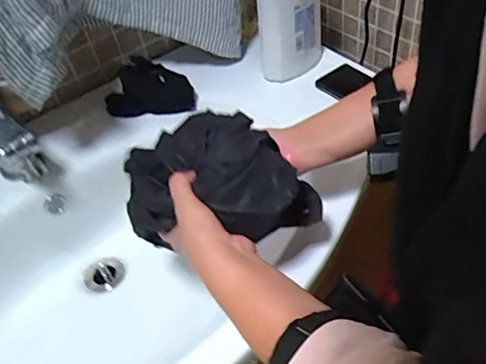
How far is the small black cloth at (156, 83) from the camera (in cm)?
74.6
